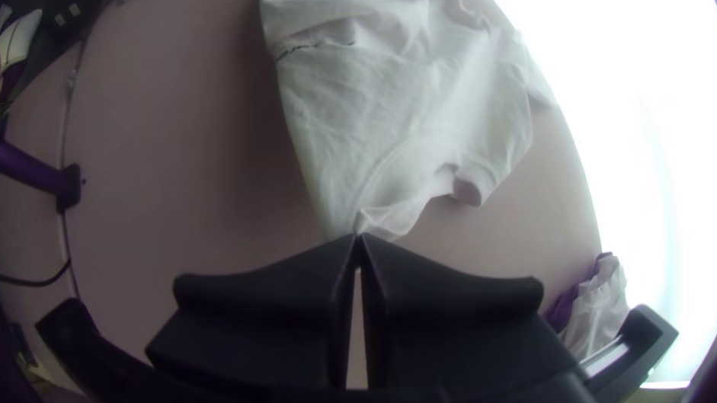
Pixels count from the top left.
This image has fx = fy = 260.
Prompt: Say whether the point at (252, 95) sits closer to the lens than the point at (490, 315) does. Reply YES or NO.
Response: NO

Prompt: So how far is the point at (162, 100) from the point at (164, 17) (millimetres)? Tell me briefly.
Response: I get 145 millimetres.

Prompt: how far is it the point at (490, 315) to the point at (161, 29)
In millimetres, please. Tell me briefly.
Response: About 392 millimetres apart.

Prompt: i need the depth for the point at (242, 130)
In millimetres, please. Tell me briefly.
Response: It's about 217 millimetres away.

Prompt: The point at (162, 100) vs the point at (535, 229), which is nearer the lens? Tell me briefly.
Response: It's the point at (162, 100).

